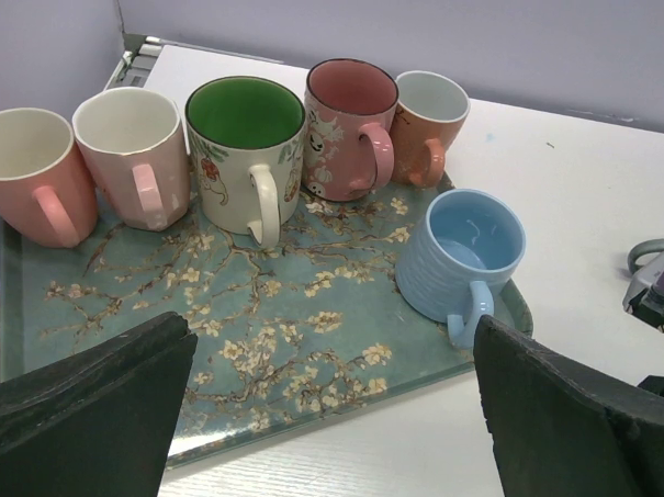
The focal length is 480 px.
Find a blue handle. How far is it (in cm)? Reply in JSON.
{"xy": [483, 301], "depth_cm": 37.6}
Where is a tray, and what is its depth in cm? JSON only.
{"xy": [317, 345], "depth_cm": 41.7}
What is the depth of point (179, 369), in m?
0.138
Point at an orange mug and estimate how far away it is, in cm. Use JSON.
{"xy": [434, 104], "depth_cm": 49.0}
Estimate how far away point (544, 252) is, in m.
0.523
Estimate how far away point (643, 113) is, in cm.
67.9
